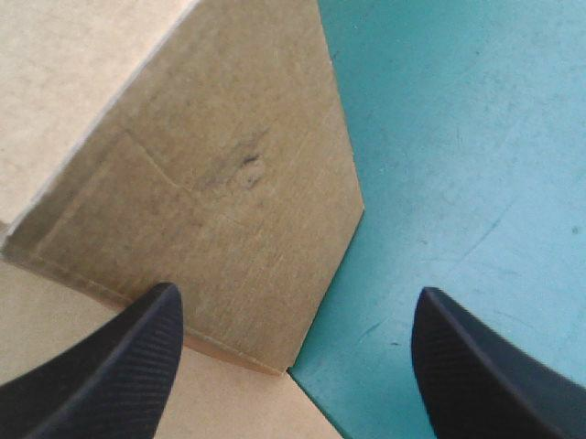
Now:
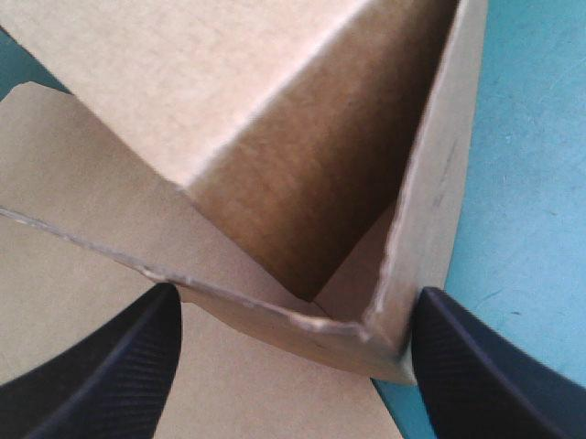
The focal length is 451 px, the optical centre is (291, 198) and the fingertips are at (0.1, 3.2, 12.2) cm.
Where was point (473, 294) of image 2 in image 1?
[357, 327]
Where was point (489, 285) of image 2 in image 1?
[370, 318]
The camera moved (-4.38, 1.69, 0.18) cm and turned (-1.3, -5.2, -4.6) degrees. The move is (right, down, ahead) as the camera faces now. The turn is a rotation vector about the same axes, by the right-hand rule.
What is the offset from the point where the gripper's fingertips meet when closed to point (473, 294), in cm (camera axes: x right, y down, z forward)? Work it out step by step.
Match in image 1: (357, 327)
Lens distortion: small
With the camera's turn undone = (357, 327) rotated by (1.3, 5.2, 4.6) degrees = (389, 325)
Parallax in x = 389 - 473 = -84 px
Pixels from centre = 389 - 291 = 98 px
Depth = (focal length * move right - pixels from centre * move ahead) / parallax = (451 * (-4.38) - 98 * 0.18) / (-84) = (-1975.38 - 17.64) / (-84) = -1993.02 / (-84) = 23.7 cm
Right of the camera = (x - centre x) * depth / focal length = (473 - 291) * 23.7 / 451 = 9.6 cm
Down from the camera = (y - centre y) * depth / focal length = (294 - 198) * 23.7 / 451 = 5.0 cm
Offset = (right, down, depth) - fingertips = (9.6, 5.0, 23.7) - (0.1, 3.2, 12.2) = (9.5, 1.8, 11.5) cm
Is that point where the fingertips would close? no
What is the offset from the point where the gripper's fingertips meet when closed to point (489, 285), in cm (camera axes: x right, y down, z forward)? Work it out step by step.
Match in image 1: (370, 318)
Lens distortion: small
With the camera's turn undone = (370, 318) rotated by (1.3, 5.2, 4.6) degrees = (403, 317)
Parallax in x = 403 - 489 = -86 px
Pixels from centre = 403 - 291 = 112 px
Depth = (focal length * move right - pixels from centre * move ahead) / parallax = (451 * (-4.38) - 112 * 0.18) / (-86) = (-1975.38 - 20.16) / (-86) = -1995.54 / (-86) = 23.2 cm
Right of the camera = (x - centre x) * depth / focal length = (489 - 291) * 23.2 / 451 = 10.2 cm
Down from the camera = (y - centre y) * depth / focal length = (285 - 198) * 23.2 / 451 = 4.5 cm
Offset = (right, down, depth) - fingertips = (10.2, 4.5, 23.2) - (0.1, 3.2, 12.2) = (10.1, 1.3, 11.0) cm
Is that point where the fingertips would close? no
